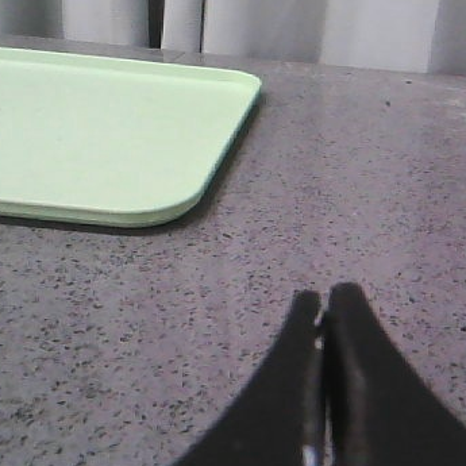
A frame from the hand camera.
gap between jaw tips and the tray at (x=8, y=131)?
Answer:
Approx. 14.9in
